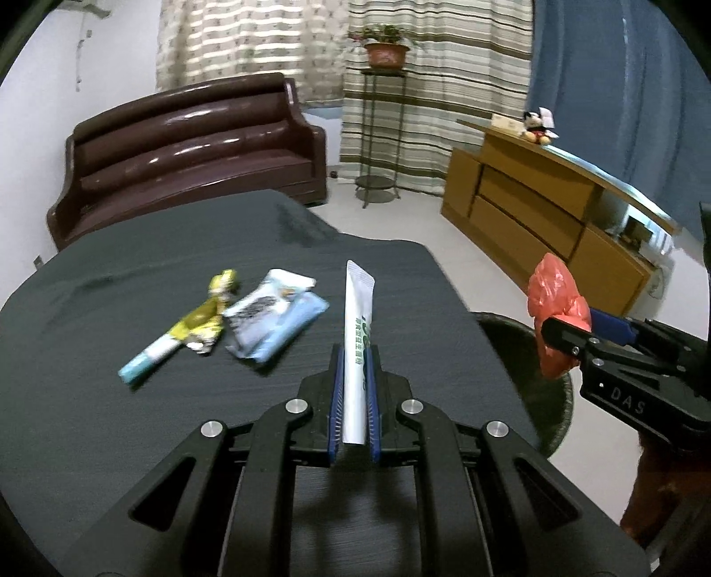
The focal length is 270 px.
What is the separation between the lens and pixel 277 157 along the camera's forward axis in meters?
1.60

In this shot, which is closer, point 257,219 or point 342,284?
point 342,284

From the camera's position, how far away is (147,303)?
220mm

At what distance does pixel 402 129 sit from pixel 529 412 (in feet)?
6.38

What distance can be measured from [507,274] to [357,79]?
172.3cm

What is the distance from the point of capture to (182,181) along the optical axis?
1.32 m

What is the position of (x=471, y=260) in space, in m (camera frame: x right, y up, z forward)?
(0.612, 0.138, 1.364)

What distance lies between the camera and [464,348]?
203 mm

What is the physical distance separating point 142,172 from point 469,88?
225.9cm

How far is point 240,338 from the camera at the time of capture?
175mm

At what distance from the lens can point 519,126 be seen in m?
1.05

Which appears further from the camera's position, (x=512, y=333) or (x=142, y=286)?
(x=512, y=333)

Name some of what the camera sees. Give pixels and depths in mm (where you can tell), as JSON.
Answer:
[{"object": "brown sofa", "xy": [187, 151], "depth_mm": 1418}, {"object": "plant stand", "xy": [378, 133]}, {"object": "white tube", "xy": [357, 329], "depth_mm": 124}, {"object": "wooden cabinet", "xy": [556, 222], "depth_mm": 889}, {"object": "dark table", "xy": [133, 444]}, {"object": "white-and-teal stick", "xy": [149, 357], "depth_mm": 162}]

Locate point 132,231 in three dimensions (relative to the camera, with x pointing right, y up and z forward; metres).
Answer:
(-0.407, 0.101, 0.367)

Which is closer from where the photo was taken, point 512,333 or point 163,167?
point 512,333

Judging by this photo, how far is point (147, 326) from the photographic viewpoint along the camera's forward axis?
198 mm

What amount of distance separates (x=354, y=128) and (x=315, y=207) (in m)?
0.76

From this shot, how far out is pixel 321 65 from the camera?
5.217 feet
